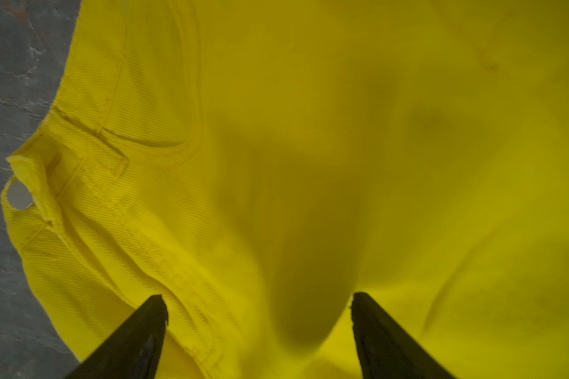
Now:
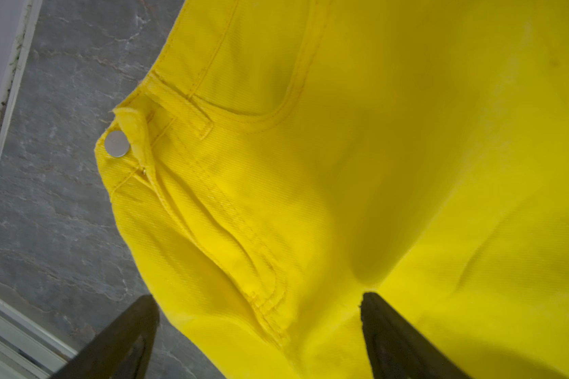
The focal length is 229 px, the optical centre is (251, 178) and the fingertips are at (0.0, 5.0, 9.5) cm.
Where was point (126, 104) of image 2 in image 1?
[25, 149]
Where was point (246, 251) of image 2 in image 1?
[179, 301]
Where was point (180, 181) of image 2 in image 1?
[98, 228]
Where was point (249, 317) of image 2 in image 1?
[194, 375]
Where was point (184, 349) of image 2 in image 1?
out of view
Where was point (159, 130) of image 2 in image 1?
[68, 174]
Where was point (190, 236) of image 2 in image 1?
[114, 290]
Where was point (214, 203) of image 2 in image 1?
[139, 250]
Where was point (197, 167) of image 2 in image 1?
[116, 210]
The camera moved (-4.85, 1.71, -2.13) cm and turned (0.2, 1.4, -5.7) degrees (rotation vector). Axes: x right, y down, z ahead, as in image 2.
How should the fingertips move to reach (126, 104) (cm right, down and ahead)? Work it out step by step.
In image 1: (25, 149)
Lens distortion: small
With the camera's turn undone = (25, 149) rotated by (-0.2, -1.4, 5.7) degrees = (18, 126)
Disparity in x = 18 - 126 = -108 px
Pixels from centre = 18 - 251 = -233 px
Depth = (focal length · move right - pixels from centre · move ahead) / disparity = (229 · (-4.85) - (-233) · (-2.13)) / (-108) = (-1110.65 - 496.29) / (-108) = -1606.94 / (-108) = 14.9 cm
Right of the camera ≈ -8.2 cm
Down from the camera ≈ -4.6 cm
Offset = (right, down, depth) - fingertips = (-8.2, -4.6, 14.9) - (0.0, 5.0, 9.5) = (-8.2, -9.6, 5.4) cm
Between the fingers? no
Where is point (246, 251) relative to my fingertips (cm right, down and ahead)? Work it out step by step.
In image 1: (179, 301)
Lens distortion: small
With the camera's turn undone = (179, 301) rotated by (-0.2, -1.4, 5.7) degrees = (161, 295)
Disparity in x = 161 - 246 = -85 px
Pixels from centre = 161 - 251 = -90 px
Depth = (focal length · move right - pixels from centre · move ahead) / disparity = (229 · (-4.85) - (-90) · (-2.13)) / (-85) = (-1110.65 - 191.7) / (-85) = -1302.35 / (-85) = 15.3 cm
Right of the camera ≈ -0.4 cm
Down from the camera ≈ 4.5 cm
Offset = (right, down, depth) - fingertips = (-0.4, 4.5, 15.3) - (0.0, 5.0, 9.5) = (-0.4, -0.5, 5.8) cm
Between the fingers? no
